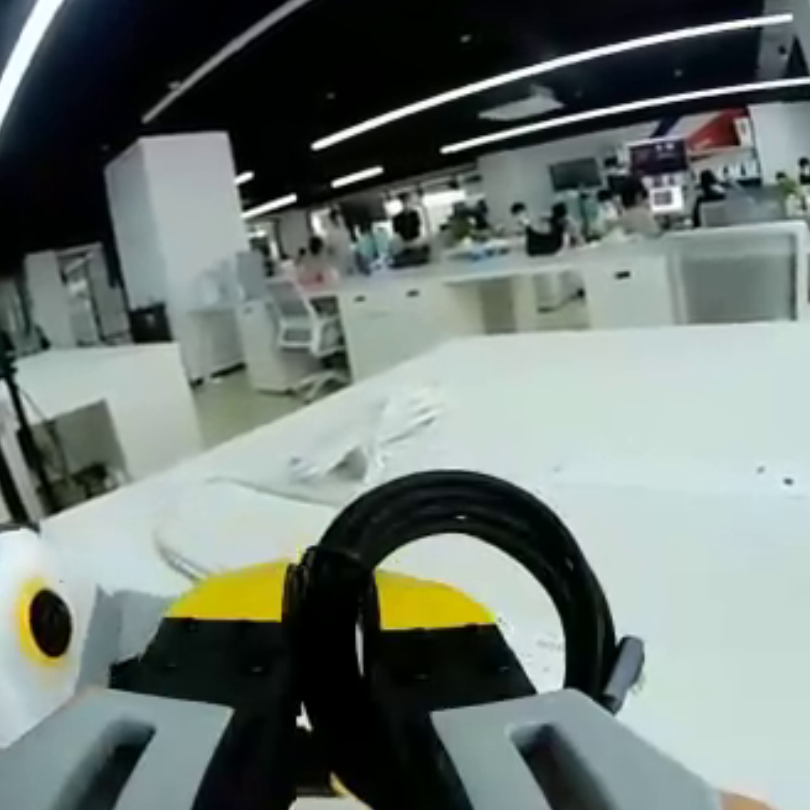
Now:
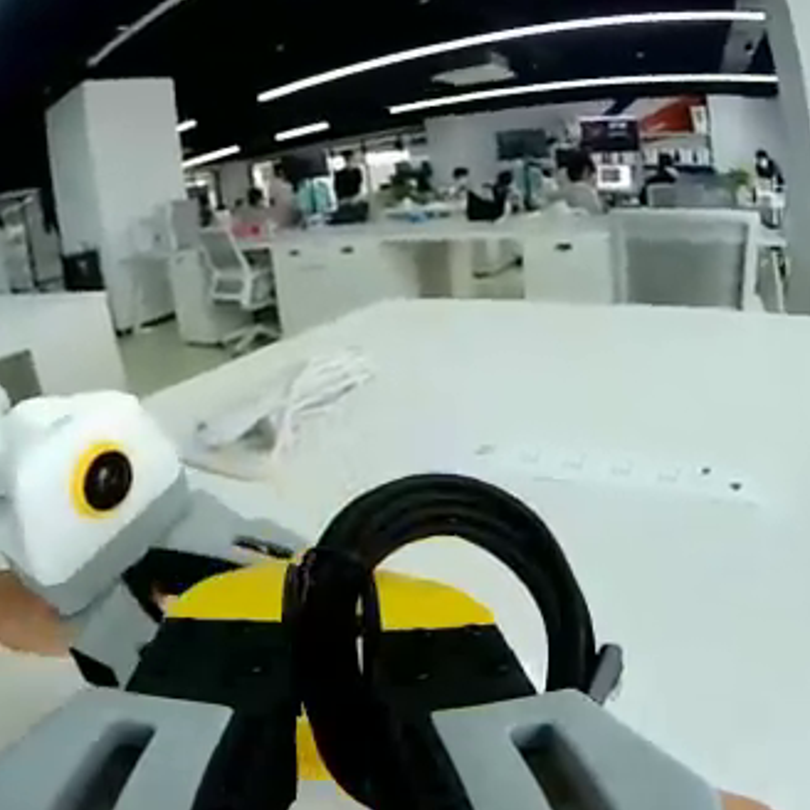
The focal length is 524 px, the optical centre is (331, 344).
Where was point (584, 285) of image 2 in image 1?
[644, 310]
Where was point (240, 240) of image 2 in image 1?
[306, 289]
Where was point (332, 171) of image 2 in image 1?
[390, 215]
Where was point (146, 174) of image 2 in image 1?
[208, 227]
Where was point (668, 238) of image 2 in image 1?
[720, 256]
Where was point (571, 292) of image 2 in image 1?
[633, 319]
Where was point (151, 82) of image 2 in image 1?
[207, 136]
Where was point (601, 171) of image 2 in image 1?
[653, 195]
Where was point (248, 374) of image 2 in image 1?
[332, 412]
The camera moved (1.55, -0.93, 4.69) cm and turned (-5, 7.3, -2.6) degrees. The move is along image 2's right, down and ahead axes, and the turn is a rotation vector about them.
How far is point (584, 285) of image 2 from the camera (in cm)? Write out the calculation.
In image 1: (644, 310)
Lens distortion: too large to triangulate
Depth by eye ≈ 207.2 cm
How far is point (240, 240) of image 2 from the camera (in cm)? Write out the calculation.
In image 1: (306, 289)
Lens distortion: small
Corrected for the turn = (306, 289) rotated by (5, -7.3, 2.6) degrees = (241, 238)
Parallax in y = 238 − 240 = -2 px, too small to triangulate
Depth by eye ≈ 351.8 cm
